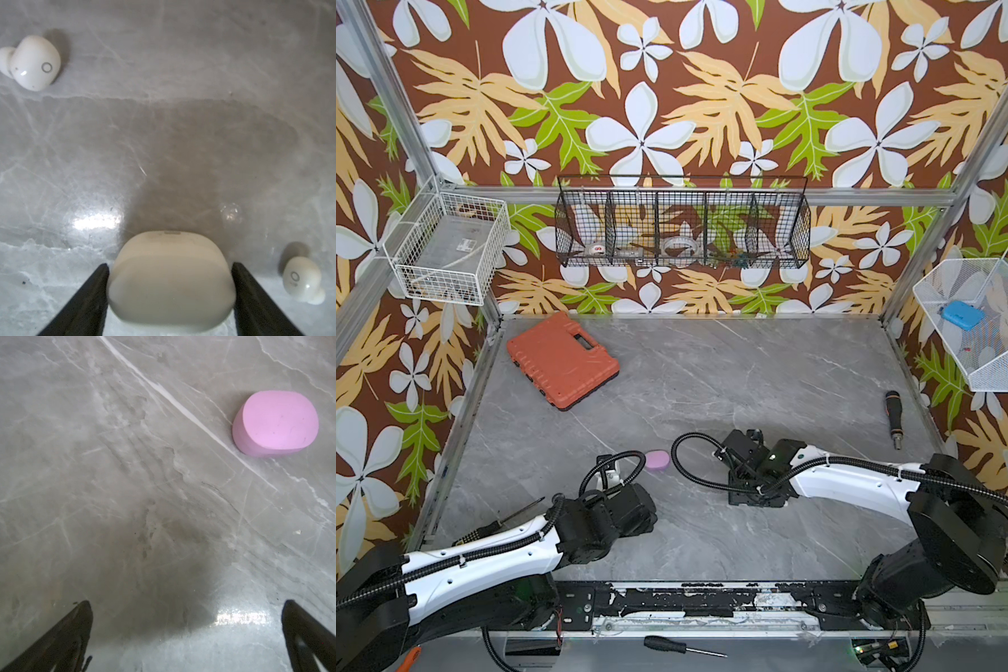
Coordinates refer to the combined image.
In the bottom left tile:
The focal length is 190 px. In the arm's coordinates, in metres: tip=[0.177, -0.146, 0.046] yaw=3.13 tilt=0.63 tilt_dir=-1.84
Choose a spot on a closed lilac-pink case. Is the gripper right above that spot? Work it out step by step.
Closed lilac-pink case: at (275, 424)
Spot straight below the gripper: (173, 591)
Error right in the image ≈ 0.066 m
Error up in the image ≈ 0.106 m
Image right, in the arm's axes = (cos(yaw), sin(yaw)) = (cos(3.13), sin(3.13)) = (-1.000, 0.012)
Image up, in the arm's axes = (-sin(yaw), cos(yaw)) = (-0.012, -1.000)
Move = error right × image right + error up × image up = 0.066 × (-1.000, 0.012) + 0.106 × (-0.012, -1.000) = (-0.067, -0.105) m
Target = tip + move = (0.177, -0.146) + (-0.067, -0.105) = (0.110, -0.251) m
Length of the move = √((-0.067)² + (-0.105)²) = 0.125 m
Lined up (within 0.02 m)? 0.125 ≥ 0.02, so no
